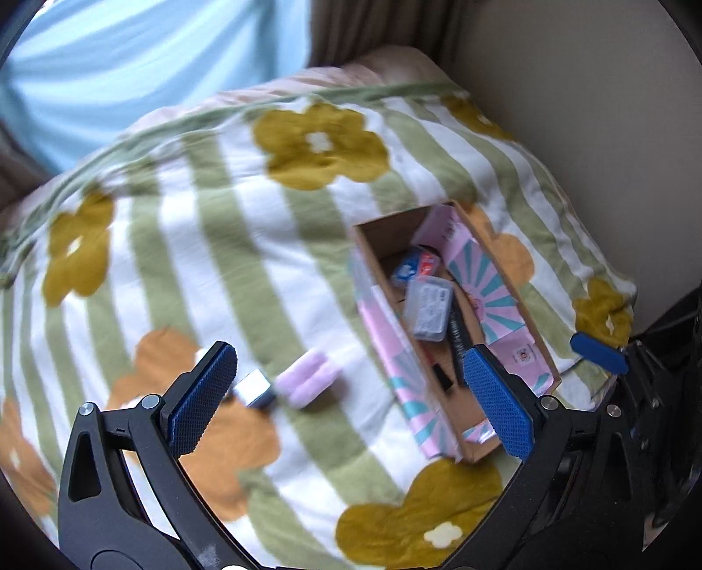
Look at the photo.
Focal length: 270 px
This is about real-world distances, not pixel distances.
Q1. Now find how far the spot at (403,268) is from the spot at (466,245).
A1. Looks like 4 inches.

Q2. Of the spot at (403,268) and the spot at (445,51), which sits deeper in the scene?
A2. The spot at (445,51) is the more distant one.

Q3. For this image, determine the depth of the spot at (341,344).
A3. That's 15 inches.

Q4. The spot at (481,157) — depth?
A4. Roughly 19 inches.

Q5. Which is farther out, the spot at (285,291) or the spot at (361,461)?
A5. The spot at (285,291), I'd say.

Q6. I need the actual distance from the spot at (341,344) to the spot at (445,51), not the on-screen one.
A6. My estimate is 41 inches.

Q7. From where this photo was taken, how far away is the spot at (466,245)?
A7. Estimated at 15 inches.

